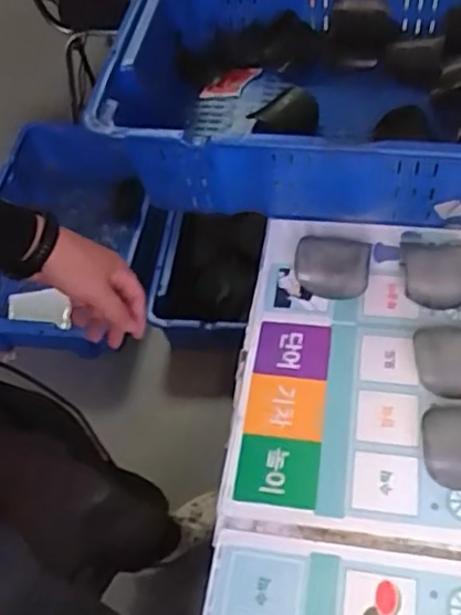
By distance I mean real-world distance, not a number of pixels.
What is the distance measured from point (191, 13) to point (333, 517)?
85.4 centimetres

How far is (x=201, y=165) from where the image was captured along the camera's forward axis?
82.9 cm

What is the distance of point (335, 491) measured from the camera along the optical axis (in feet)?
2.320

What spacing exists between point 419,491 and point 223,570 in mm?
213

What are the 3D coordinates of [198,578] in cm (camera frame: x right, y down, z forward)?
(-6.2, 54.6, 141.8)

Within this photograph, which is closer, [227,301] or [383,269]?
[383,269]

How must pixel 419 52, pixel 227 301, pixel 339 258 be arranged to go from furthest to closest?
pixel 227 301, pixel 419 52, pixel 339 258

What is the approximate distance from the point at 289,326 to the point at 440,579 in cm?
32.0

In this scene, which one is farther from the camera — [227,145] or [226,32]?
[226,32]

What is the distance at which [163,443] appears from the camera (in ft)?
5.215

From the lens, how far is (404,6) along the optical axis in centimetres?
107.1

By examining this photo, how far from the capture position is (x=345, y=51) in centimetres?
105.3

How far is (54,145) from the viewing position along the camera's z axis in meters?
2.017

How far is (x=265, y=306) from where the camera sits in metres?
0.844

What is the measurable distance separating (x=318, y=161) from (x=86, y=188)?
135.1cm

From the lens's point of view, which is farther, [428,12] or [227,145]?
[428,12]

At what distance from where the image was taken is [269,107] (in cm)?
100.4

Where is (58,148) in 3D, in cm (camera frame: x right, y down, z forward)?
(-51.6, -48.0, 201.8)

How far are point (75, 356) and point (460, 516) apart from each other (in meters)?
1.139

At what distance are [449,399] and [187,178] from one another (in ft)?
1.409

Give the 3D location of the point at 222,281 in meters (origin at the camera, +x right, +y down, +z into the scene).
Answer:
(-0.017, -0.064, 1.586)

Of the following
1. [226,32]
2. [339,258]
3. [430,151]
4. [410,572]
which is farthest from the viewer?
[226,32]

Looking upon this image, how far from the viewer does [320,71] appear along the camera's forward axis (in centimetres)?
104.9
